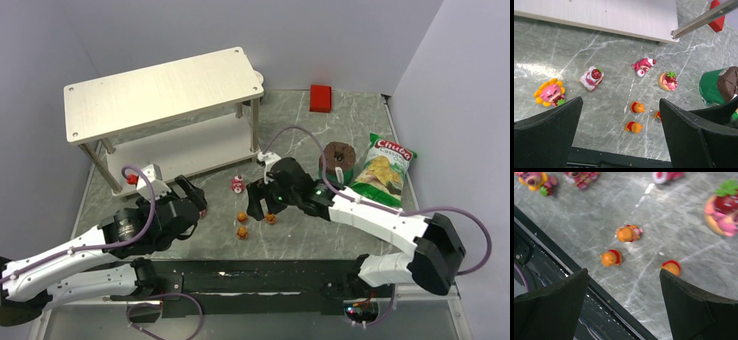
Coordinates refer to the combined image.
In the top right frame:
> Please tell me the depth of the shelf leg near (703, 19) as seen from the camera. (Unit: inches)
It's 12.5 inches away.
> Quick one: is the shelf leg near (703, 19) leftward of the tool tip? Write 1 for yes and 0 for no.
0
